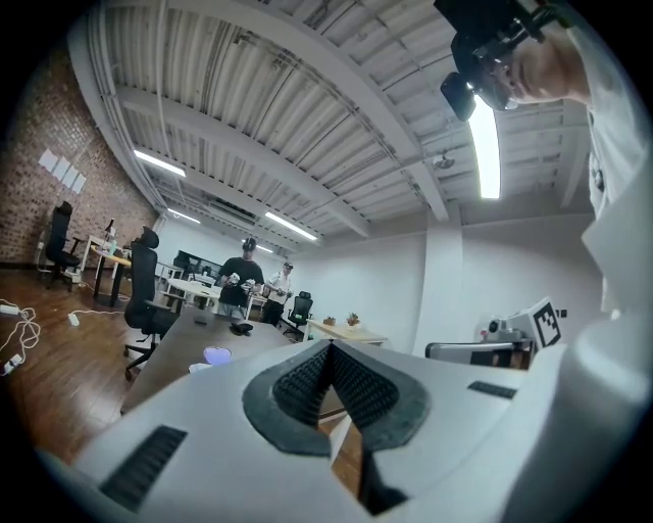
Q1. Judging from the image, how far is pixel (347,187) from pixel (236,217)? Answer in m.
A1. 3.23 meters

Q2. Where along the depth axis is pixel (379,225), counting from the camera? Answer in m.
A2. 3.21 meters

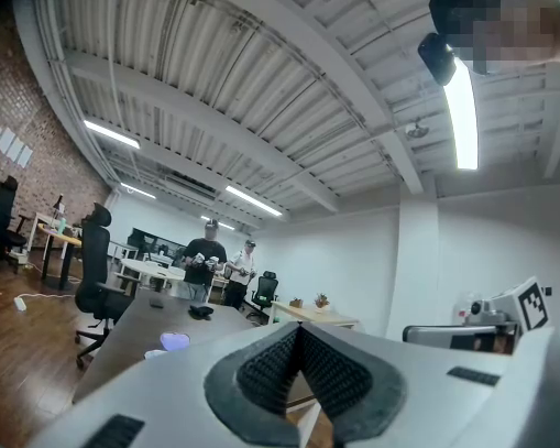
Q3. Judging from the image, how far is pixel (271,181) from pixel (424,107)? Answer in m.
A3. 2.84 meters

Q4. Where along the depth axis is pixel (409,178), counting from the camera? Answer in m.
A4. 1.73 meters

